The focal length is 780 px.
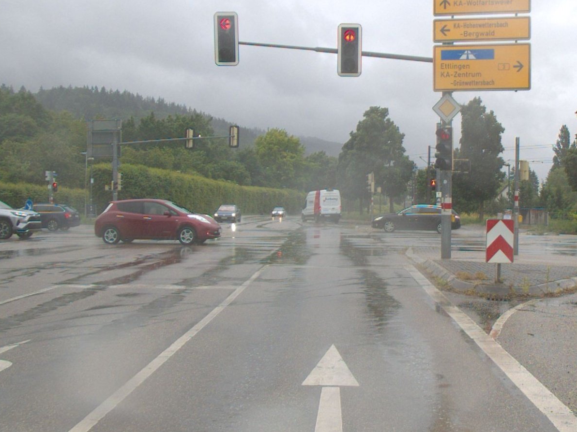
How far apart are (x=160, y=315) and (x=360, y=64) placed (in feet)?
39.7

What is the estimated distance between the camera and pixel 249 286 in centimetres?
1381

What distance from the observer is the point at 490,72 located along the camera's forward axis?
67.4ft

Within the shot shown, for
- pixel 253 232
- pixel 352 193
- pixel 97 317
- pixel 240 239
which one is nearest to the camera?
pixel 97 317

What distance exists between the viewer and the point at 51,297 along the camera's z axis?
12316 millimetres

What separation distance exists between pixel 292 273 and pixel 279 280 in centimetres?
180

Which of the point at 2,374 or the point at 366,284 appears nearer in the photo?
the point at 2,374

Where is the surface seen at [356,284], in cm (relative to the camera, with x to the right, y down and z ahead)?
(124, 121, 1436)

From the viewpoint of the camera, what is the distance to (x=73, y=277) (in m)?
15.5

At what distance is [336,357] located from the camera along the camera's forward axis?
25.2 ft

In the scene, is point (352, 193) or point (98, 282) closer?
point (98, 282)

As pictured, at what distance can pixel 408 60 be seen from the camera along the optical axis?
2098 centimetres

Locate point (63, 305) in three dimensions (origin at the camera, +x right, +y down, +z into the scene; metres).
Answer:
(-3.16, 1.21, 11.39)

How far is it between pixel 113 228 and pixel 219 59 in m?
8.96

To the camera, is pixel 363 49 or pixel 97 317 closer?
pixel 97 317

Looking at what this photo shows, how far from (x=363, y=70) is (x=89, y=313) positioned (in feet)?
40.4

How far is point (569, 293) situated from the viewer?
1361 centimetres

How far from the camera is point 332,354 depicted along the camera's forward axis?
7876 millimetres

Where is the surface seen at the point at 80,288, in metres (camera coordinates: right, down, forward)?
(-3.64, 1.21, 14.14)

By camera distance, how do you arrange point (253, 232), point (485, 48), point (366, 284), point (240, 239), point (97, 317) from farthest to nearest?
point (253, 232), point (240, 239), point (485, 48), point (366, 284), point (97, 317)

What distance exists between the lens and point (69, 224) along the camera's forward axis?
43.8 metres

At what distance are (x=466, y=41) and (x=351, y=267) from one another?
729cm

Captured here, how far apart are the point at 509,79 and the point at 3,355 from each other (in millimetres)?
16017
